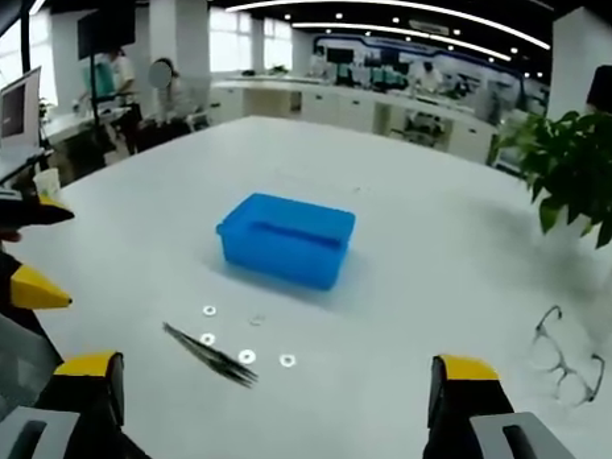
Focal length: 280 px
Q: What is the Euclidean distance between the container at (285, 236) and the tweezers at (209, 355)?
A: About 22.4 centimetres
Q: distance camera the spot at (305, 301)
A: About 32.7 centimetres
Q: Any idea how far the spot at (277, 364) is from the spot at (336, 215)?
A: About 23.2 centimetres
